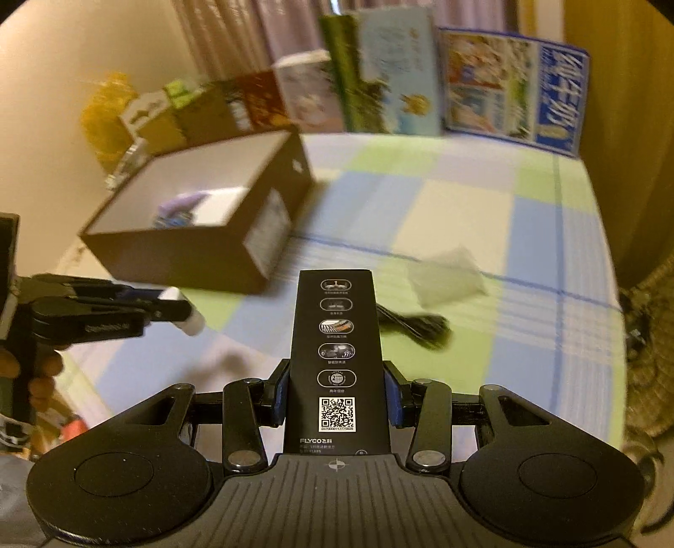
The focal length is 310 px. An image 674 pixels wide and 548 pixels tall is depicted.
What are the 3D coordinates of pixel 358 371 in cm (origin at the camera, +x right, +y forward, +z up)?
(0.9, 12.1, -3.1)

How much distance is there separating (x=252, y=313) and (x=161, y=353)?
0.133m

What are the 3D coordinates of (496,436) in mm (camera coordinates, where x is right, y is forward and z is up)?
(37, 61, -33)

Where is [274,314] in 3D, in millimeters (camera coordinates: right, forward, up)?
(-71, 359, -25)

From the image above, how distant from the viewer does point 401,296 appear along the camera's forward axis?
1.116ft

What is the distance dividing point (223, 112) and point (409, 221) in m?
1.326

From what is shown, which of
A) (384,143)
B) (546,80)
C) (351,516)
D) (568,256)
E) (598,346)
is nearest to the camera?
(351,516)

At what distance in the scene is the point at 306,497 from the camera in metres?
0.047

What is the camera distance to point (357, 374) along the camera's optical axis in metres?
0.120

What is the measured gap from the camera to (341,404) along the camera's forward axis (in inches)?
4.39

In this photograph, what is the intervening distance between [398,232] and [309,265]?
12.4 cm

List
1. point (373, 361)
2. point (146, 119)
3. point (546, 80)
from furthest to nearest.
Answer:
point (146, 119) > point (546, 80) > point (373, 361)

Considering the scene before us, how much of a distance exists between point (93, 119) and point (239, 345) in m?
1.592

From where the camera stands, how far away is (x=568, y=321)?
272 millimetres

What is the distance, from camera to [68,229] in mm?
1231

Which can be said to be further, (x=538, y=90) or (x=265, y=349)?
(x=538, y=90)

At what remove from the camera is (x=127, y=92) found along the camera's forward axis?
3.593 feet

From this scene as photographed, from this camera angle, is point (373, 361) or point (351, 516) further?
point (373, 361)

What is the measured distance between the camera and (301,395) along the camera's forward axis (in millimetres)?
114

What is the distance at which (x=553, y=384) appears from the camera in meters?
0.237

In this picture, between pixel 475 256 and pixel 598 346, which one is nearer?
pixel 598 346

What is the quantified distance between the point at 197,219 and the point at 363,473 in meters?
0.561

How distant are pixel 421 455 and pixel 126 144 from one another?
1.749m
